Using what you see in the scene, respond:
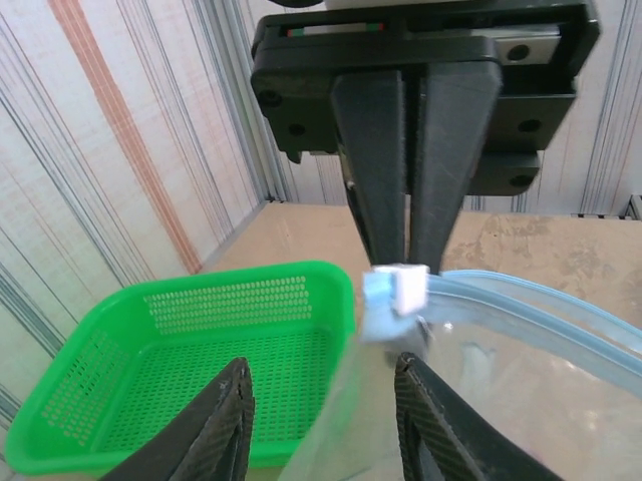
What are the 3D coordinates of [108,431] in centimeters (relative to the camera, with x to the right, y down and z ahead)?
(-26.6, 24.7, 49.3)

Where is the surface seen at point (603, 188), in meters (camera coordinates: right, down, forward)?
(0.508, -0.087, 0.686)

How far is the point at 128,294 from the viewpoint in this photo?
574 mm

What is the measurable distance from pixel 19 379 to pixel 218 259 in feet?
1.239

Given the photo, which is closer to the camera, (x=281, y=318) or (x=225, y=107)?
(x=281, y=318)

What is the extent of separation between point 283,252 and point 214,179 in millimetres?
218

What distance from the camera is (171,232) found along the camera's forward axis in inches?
28.03

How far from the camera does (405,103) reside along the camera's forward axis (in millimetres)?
113

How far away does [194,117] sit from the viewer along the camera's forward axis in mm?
742

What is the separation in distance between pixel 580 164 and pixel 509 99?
68.9 cm

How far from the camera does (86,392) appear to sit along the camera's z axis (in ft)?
1.633

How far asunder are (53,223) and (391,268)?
1.870 feet

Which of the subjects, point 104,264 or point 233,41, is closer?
point 104,264

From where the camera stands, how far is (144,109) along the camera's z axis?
64.2cm

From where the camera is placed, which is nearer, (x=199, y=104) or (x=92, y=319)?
(x=92, y=319)

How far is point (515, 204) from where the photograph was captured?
76.3cm

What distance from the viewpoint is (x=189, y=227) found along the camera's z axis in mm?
751

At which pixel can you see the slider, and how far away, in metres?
(406, 288), 0.090 metres
